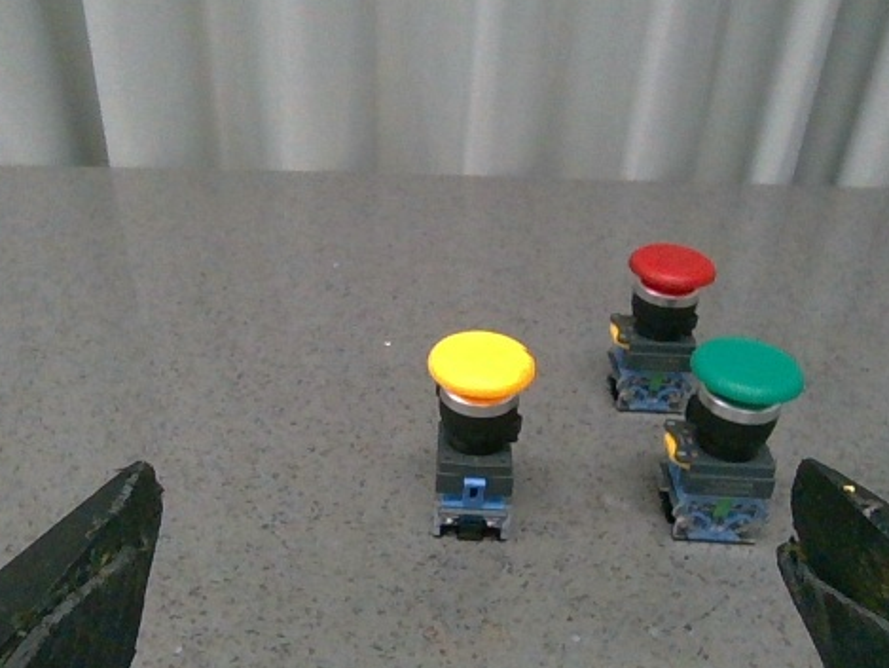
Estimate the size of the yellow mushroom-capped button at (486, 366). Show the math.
Physical size ~ 3.8 cm
Edge pixels: (429, 366), (535, 366)
Size in the image = 535 - 429 = 106 px
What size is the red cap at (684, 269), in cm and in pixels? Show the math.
Physical size ~ 3.7 cm
Edge pixels: (632, 269), (715, 269)
Size in the image = 715 - 632 = 83 px
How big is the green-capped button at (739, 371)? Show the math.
Physical size ~ 3.6 cm
Edge pixels: (694, 371), (800, 371)
Size in the image = 800 - 694 = 106 px
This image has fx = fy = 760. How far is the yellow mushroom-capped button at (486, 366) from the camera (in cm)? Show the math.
Depth = focal length * physical size / size in the image = 760 * 3.8 / 106 = 27.2 cm
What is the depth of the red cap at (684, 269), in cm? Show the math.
Depth = focal length * physical size / size in the image = 760 * 3.7 / 83 = 33.9 cm
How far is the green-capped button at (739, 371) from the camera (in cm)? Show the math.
Depth = focal length * physical size / size in the image = 760 * 3.6 / 106 = 25.8 cm
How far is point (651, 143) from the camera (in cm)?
66.1
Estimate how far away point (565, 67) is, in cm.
64.9
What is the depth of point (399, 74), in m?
0.661
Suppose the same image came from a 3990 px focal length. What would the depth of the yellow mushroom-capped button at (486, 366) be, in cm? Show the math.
Depth = focal length * physical size / size in the image = 3990 * 3.8 / 106 = 143.0 cm
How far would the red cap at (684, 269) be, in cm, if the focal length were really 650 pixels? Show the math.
Depth = focal length * physical size / size in the image = 650 * 3.7 / 83 = 29.0 cm
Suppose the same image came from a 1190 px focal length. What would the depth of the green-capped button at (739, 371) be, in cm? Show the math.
Depth = focal length * physical size / size in the image = 1190 * 3.6 / 106 = 40.4 cm
